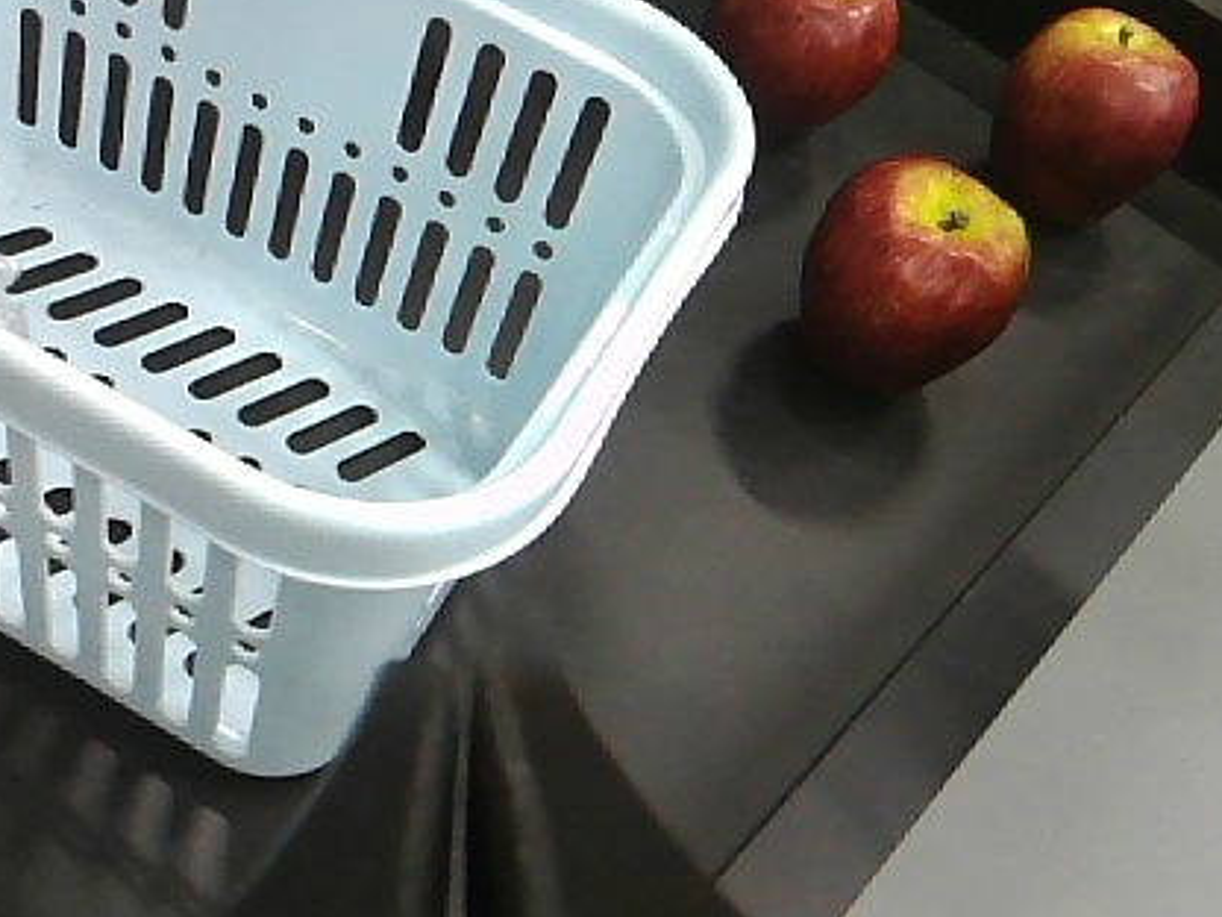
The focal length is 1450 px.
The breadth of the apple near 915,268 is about 67 mm.
